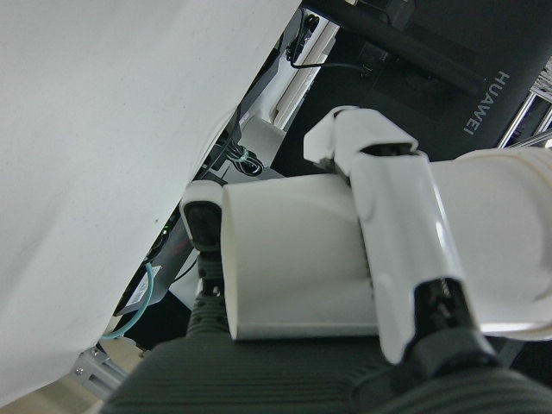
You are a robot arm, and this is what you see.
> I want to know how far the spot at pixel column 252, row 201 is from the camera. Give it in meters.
0.109 meters.
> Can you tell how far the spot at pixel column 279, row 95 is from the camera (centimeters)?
94.0 centimeters.
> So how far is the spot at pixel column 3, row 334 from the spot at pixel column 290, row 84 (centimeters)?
81.3 centimeters.
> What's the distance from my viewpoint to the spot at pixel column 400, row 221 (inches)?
3.3 inches.
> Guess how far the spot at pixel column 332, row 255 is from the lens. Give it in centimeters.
9.7 centimeters.
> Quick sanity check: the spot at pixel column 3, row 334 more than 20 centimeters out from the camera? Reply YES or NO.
YES.
